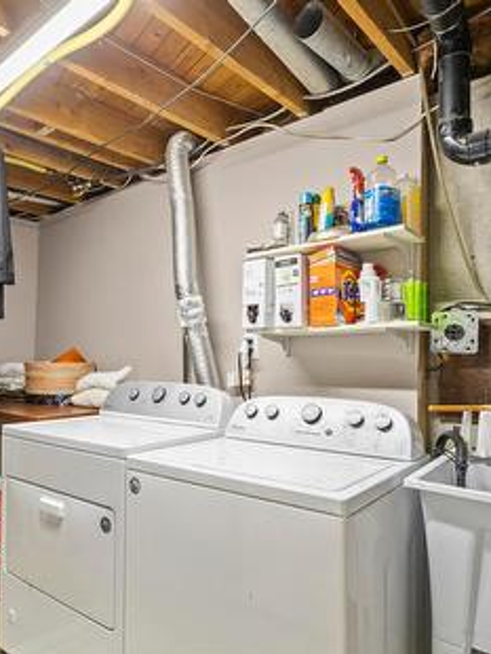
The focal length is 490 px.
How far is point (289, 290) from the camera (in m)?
1.876
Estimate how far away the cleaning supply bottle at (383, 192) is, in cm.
167.9
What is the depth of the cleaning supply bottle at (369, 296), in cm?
174.1
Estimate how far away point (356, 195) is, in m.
1.754
